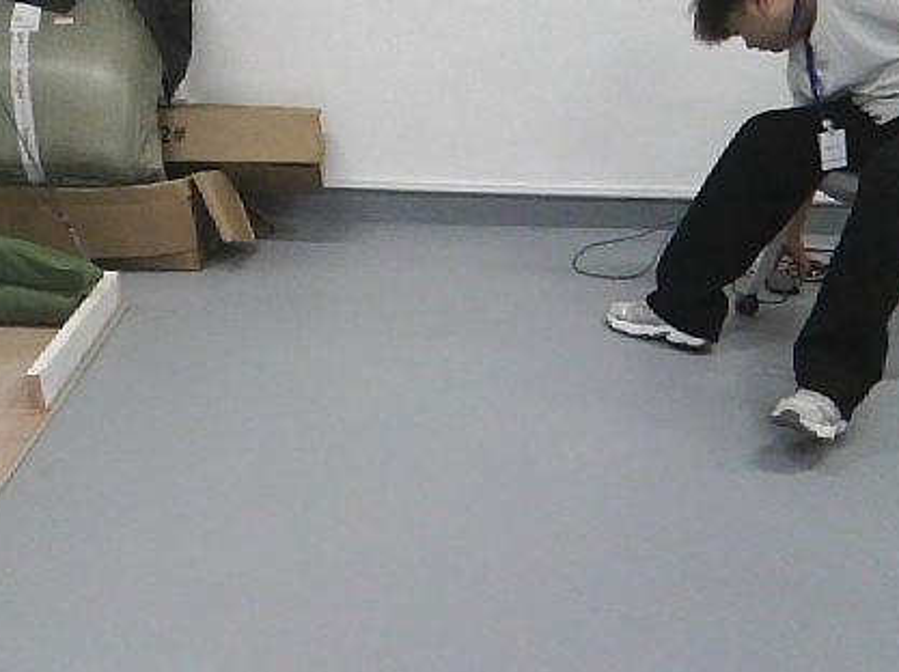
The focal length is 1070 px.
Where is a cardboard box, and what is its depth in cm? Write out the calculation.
Position in the image: (266, 149)
Opposite edges: (240, 190), (243, 106)
Size in the image = sqrt((243 - 240)**2 + (190 - 106)**2) = 84 px
True size ~ 24.1 cm
Distance = focal length * true size / size in the image = 1070 * 24.1 / 84 = 307.0 cm
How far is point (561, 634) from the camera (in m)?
1.650
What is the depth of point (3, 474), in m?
2.007
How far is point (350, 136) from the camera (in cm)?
344.5
